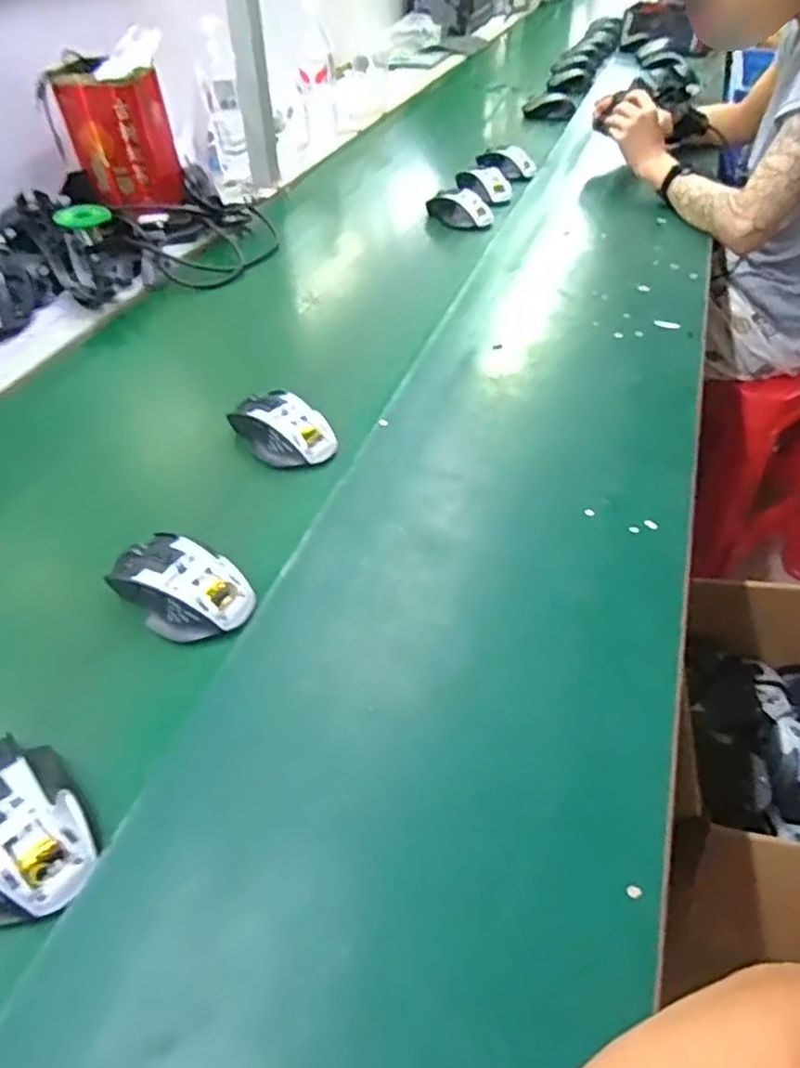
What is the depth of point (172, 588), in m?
0.489
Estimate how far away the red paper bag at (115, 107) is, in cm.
100.2
